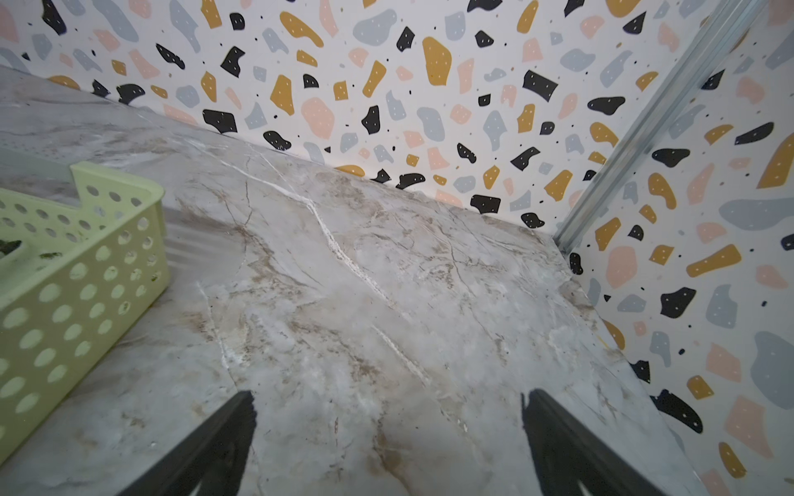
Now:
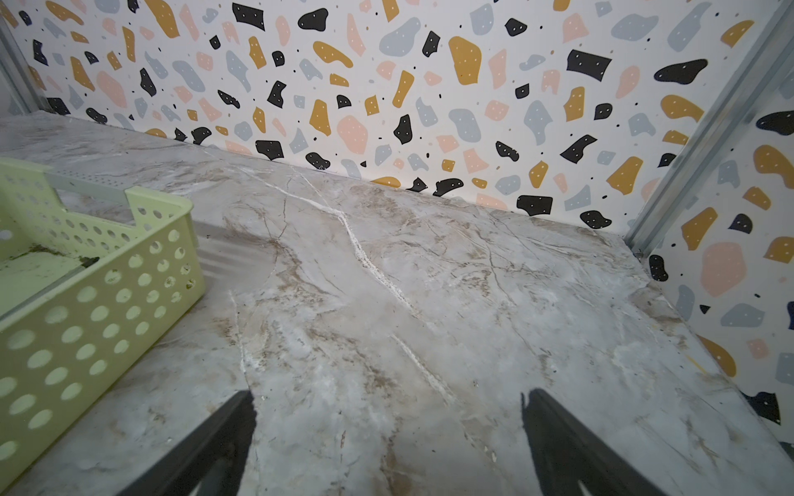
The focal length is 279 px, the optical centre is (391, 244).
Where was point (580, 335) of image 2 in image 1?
[525, 322]
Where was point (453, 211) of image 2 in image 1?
[416, 205]
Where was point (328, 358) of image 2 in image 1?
[313, 350]
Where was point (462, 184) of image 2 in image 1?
[423, 179]
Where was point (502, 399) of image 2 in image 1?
[468, 378]
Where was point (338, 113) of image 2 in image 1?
[303, 92]
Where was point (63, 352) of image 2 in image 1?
[20, 359]
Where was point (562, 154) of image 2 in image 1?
[512, 161]
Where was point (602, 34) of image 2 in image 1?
[553, 61]
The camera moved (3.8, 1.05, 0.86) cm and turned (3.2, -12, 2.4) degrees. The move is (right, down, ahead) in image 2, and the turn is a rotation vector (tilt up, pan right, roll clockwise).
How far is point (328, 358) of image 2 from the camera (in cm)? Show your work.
Match in image 1: (313, 350)
Lens distortion: small
Corrected for the turn = (313, 350) rotated by (-3.2, 12, -2.4) degrees = (377, 366)
Shift in x = 377 - 328 = 49 px
Pixels from centre = 377 - 391 = -14 px
Depth = (focal length * move right - pixels from centre * move ahead) / shift = (279 * 3.8 - (-14) * 0.86) / 49 = (1060.2 - (-12.04)) / 49 = 1072.24 / 49 = 21.9 cm
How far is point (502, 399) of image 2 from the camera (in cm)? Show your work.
Match in image 1: (468, 378)
Lens distortion: small, but non-square pixels can throw off triangulation
Depth ~ 21.0 cm
